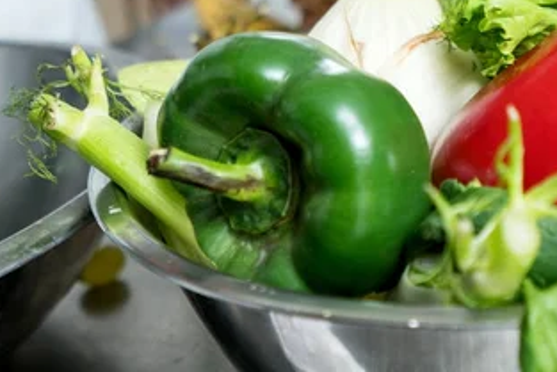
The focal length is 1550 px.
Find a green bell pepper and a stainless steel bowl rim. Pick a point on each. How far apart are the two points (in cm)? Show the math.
Green bell pepper: pixel (294, 164), depth ≈ 50.4 cm
Stainless steel bowl rim: pixel (408, 314), depth ≈ 45.9 cm
Gap in the image plane ≈ 5.5 cm
Depth gap = 50.4 − 45.9 = 4.5 cm
Distance = √(gap in the image plane² + depth gap²) = √(5.5² + 4.5²) = 7.1 cm
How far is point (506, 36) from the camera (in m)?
0.580
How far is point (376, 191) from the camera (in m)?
0.489
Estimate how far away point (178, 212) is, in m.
0.530
